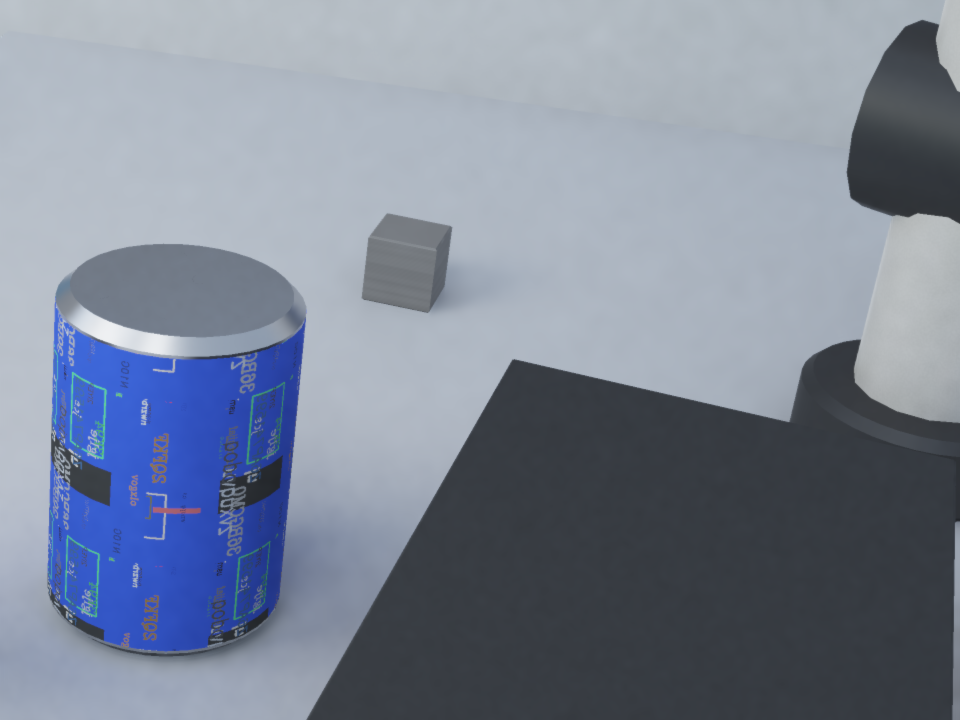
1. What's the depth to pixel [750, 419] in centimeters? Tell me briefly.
In camera coordinates, pixel [750, 419] has a depth of 53.1 cm.
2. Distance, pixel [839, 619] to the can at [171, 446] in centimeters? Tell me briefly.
A straight line from pixel [839, 619] to the can at [171, 446] would be 19.5 cm long.
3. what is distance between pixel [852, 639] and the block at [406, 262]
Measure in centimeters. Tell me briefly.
Between pixel [852, 639] and the block at [406, 262], the distance is 39.3 cm.
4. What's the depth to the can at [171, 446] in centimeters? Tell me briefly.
In camera coordinates, the can at [171, 446] has a depth of 50.8 cm.
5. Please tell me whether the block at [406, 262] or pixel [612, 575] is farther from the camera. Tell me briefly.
As for the block at [406, 262] and pixel [612, 575], the farther away is the block at [406, 262].
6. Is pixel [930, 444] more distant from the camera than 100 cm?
No.
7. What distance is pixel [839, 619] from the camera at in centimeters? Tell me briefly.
The distance from the camera to pixel [839, 619] is 43.8 cm.
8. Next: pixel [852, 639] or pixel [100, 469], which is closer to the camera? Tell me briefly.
Checking pixel [852, 639] against pixel [100, 469], the one with less depth is pixel [852, 639].
